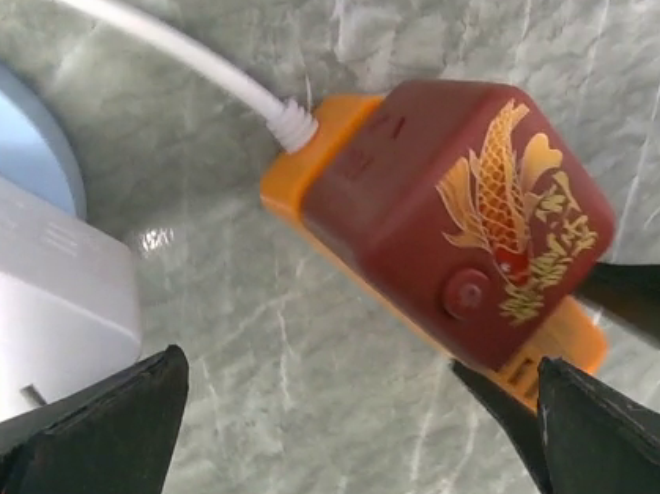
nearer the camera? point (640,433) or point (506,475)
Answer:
point (640,433)
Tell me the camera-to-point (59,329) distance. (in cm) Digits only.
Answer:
13.0
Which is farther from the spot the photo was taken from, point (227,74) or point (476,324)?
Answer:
point (227,74)
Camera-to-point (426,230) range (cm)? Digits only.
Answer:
14.3
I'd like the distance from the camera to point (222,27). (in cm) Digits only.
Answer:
20.2
